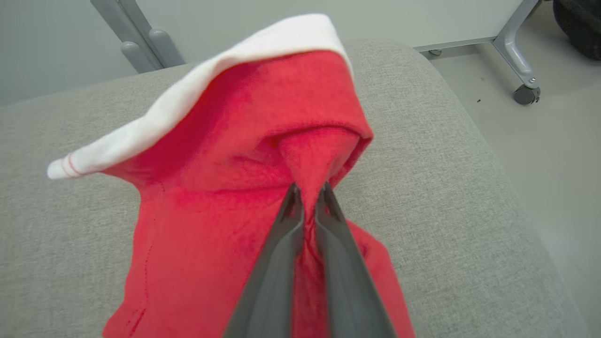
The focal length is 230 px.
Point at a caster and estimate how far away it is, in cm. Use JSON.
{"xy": [520, 91], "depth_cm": 65.6}
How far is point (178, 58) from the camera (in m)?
0.52
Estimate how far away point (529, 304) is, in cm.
14.6
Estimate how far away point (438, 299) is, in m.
0.15
